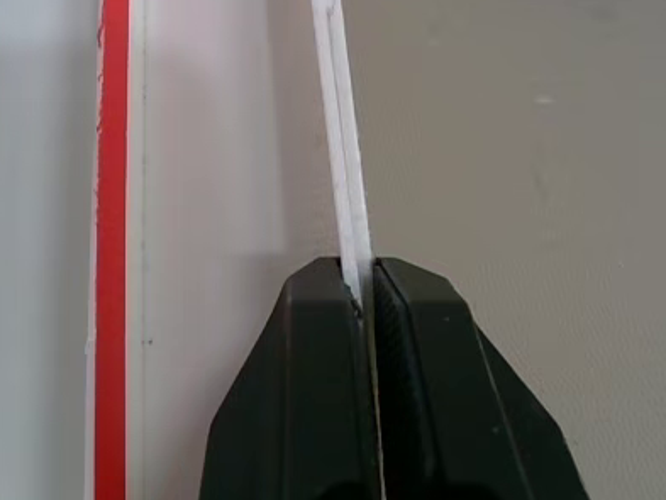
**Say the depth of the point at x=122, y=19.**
around 5.2 inches

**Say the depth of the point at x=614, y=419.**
around 4.0 inches

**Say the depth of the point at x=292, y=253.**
around 4.5 inches

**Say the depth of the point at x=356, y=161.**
around 3.9 inches

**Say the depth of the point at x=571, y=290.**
around 4.3 inches

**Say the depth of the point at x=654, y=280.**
around 4.3 inches

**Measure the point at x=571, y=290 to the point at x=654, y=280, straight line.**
around 0.5 inches

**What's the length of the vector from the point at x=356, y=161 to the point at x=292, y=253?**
around 0.9 inches

